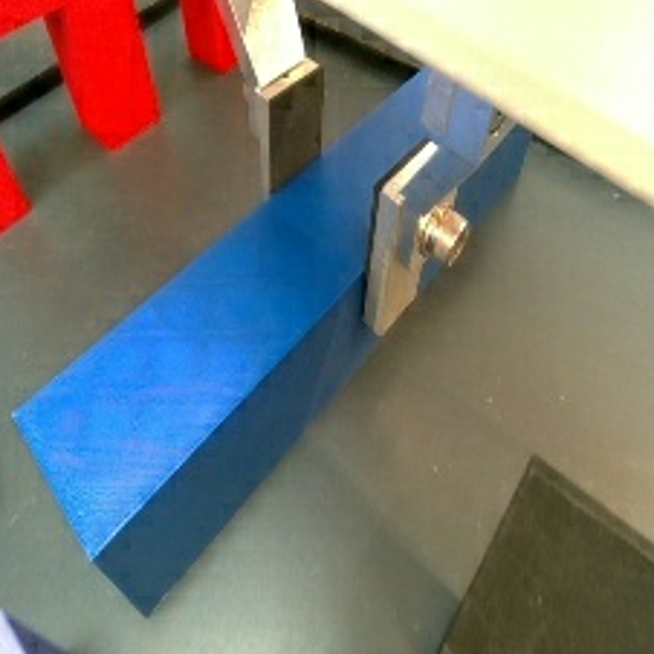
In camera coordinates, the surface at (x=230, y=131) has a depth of 22.6 centimeters.
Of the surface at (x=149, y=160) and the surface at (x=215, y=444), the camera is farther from the surface at (x=149, y=160).
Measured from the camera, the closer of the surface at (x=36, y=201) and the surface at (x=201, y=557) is the surface at (x=201, y=557).
